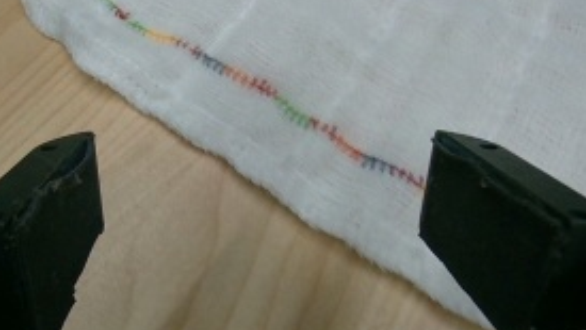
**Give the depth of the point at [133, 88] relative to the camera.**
Roughly 6.3 in.

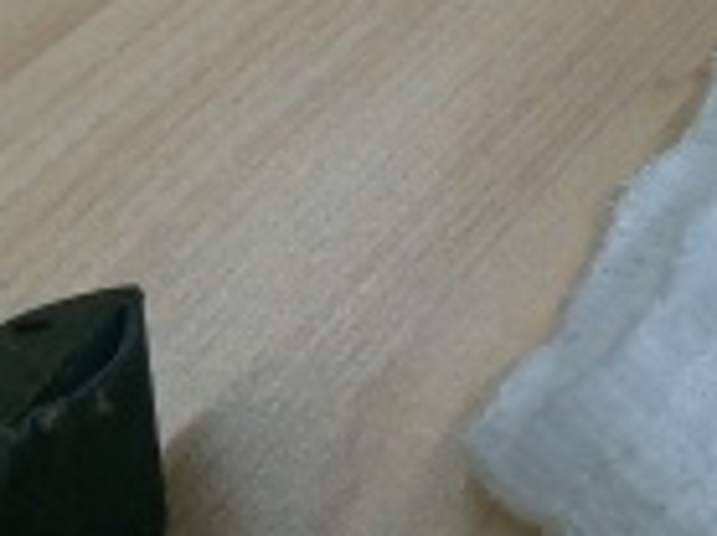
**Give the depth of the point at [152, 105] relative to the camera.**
Roughly 5.0 in.

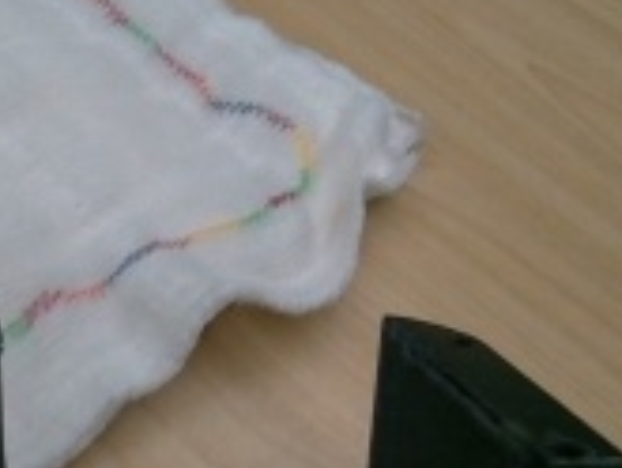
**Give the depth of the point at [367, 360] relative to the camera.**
Roughly 7.8 in.

